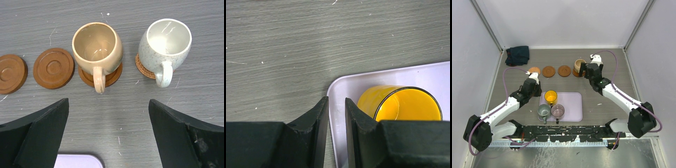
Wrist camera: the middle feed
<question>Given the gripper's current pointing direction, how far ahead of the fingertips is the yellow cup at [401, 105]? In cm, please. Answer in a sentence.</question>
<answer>The forward distance from the fingertips along the tool axis to the yellow cup at [401, 105] is 4 centimeters.</answer>
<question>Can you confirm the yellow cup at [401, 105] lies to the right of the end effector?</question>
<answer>yes</answer>
